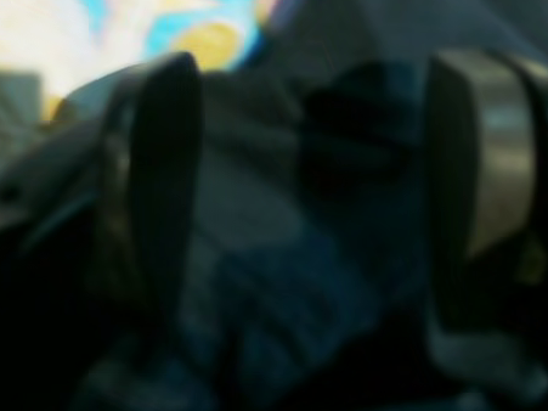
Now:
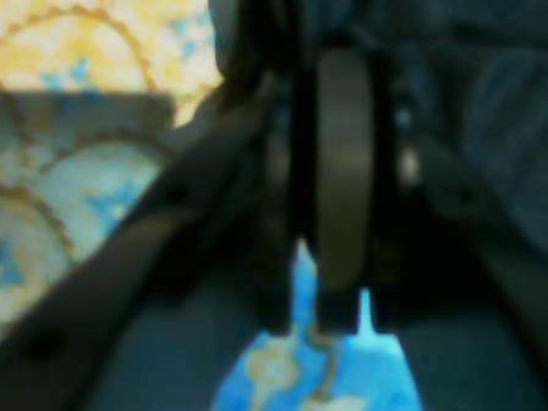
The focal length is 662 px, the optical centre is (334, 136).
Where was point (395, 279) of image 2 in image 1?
on the gripper
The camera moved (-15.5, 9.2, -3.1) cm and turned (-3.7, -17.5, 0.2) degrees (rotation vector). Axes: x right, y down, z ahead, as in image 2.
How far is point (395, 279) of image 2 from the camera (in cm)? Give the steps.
Match in image 1: it moves with the camera, so can't triangulate
Depth by eye ≈ 9.8 cm
